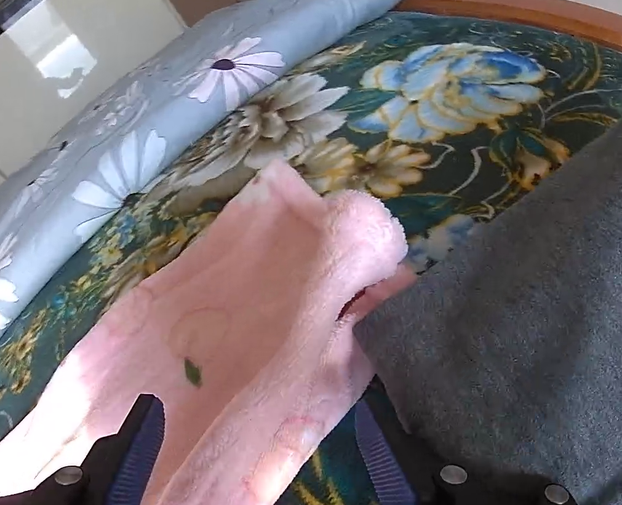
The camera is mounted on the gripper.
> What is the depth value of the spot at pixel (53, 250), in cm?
It's about 37.4 centimeters away.
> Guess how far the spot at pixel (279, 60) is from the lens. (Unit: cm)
Maybe 44.0 centimeters.
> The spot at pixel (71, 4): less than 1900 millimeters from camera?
Yes.
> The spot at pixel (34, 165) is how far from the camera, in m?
I'd say 0.831 meters.
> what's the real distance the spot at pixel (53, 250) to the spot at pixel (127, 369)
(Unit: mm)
Approximately 266 millimeters.
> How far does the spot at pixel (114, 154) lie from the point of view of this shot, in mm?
The spot at pixel (114, 154) sits about 395 millimeters away.
